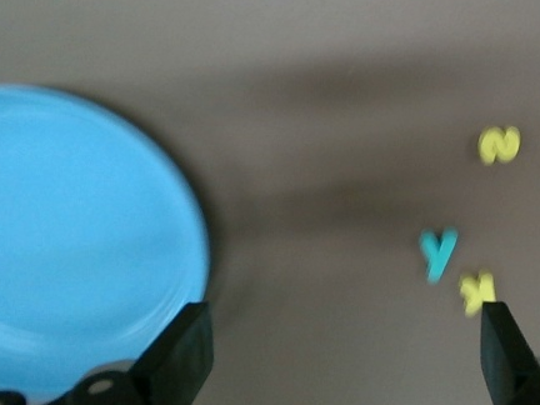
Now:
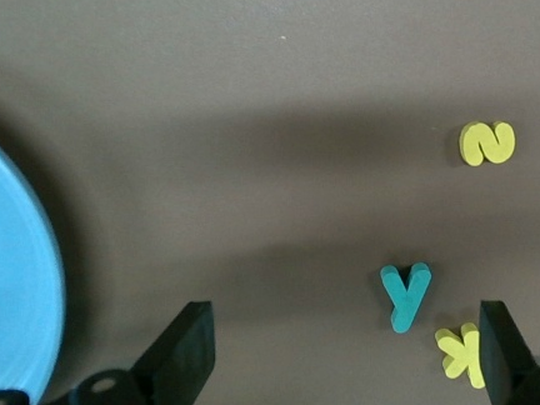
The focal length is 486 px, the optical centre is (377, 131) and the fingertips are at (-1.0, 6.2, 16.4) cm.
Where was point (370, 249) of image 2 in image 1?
[412, 214]
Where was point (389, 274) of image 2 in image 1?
[426, 238]
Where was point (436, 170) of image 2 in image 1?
[461, 163]
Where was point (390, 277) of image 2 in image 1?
[426, 240]
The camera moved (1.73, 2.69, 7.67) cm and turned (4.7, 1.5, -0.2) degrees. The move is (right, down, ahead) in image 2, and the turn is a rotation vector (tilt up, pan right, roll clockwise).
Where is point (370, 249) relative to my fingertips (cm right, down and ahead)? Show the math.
Match in image 1: (412, 214)
Lens distortion: small
With the camera's turn undone = (412, 214) rotated by (-4.7, -1.5, 0.2) degrees = (399, 256)
Disparity in x = 399 − 370 = 29 px
Pixels from centre = 399 − 377 = 22 px
Depth = (focal length × move right − pixels from centre × move ahead) ÷ disparity = (486 × 1.73 − 22 × 7.67) ÷ 29 = (840.78 − 168.74) ÷ 29 = 672.04 ÷ 29 = 23.2 cm
Right of the camera = (x − centre x) × depth ÷ focal length = (370 − 377) × 23.2 ÷ 486 = -0.3 cm
Down from the camera = (y − centre y) × depth ÷ focal length = (249 − 131) × 23.2 ÷ 486 = 5.6 cm
From the fingertips = (right, down, depth) − fingertips = (-0.3, 5.6, 23.2) − (-1.0, 6.2, 16.4) = (0.7, -0.6, 6.8) cm
Would the fingertips close on that exact spot? no
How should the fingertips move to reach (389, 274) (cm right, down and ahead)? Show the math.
Match in image 1: (426, 238)
Lens distortion: small
With the camera's turn undone = (426, 238) rotated by (-4.7, -1.5, 0.2) degrees = (414, 281)
Disparity in x = 414 − 389 = 25 px
Pixels from centre = 414 − 377 = 37 px
Depth = (focal length × move right − pixels from centre × move ahead) ÷ disparity = (486 × 1.73 − 37 × 7.67) ÷ 25 = (840.78 − 283.79) ÷ 25 = 556.99 ÷ 25 = 22.3 cm
Right of the camera = (x − centre x) × depth ÷ focal length = (389 − 377) × 22.3 ÷ 486 = 0.6 cm
Down from the camera = (y − centre y) × depth ÷ focal length = (274 − 131) × 22.3 ÷ 486 = 6.6 cm
From the fingertips = (right, down, depth) − fingertips = (0.6, 6.6, 22.3) − (-1.0, 6.2, 16.4) = (1.6, 0.4, 5.9) cm
Would the fingertips close on that exact spot? no
